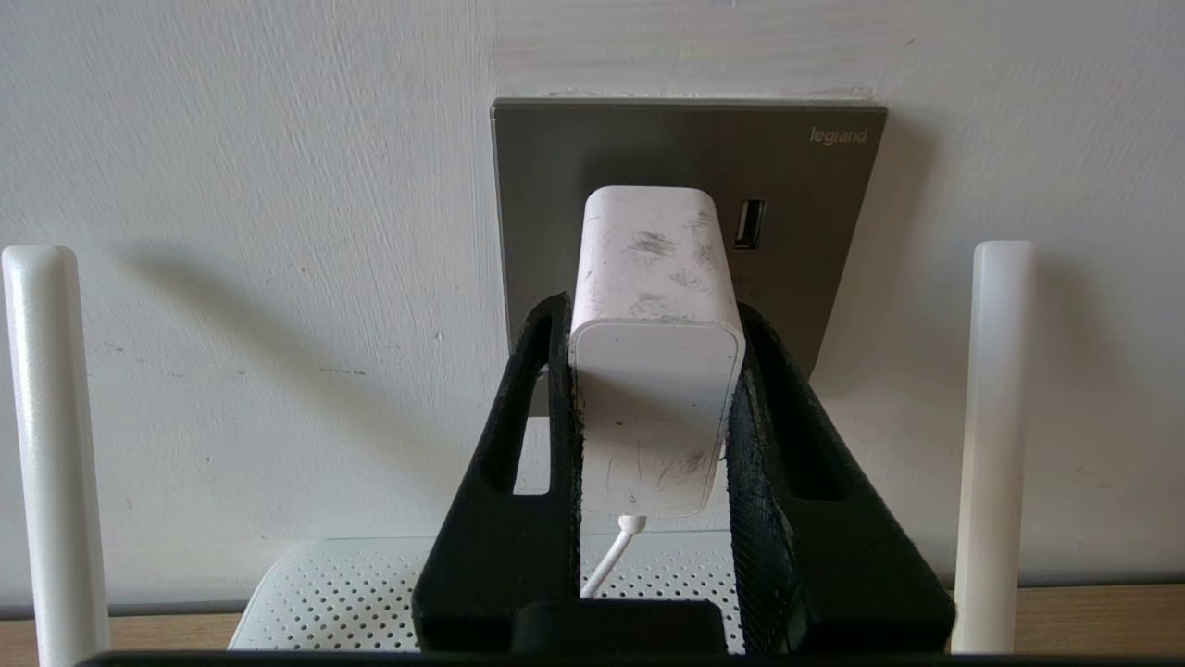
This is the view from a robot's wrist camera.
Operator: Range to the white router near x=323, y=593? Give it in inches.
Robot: 7.7
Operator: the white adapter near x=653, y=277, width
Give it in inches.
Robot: 1.2
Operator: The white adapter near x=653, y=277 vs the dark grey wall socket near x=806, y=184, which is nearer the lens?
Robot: white adapter
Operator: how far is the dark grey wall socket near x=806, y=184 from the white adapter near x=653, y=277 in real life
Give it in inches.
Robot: 2.3
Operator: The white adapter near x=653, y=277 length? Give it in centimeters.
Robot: 7.1
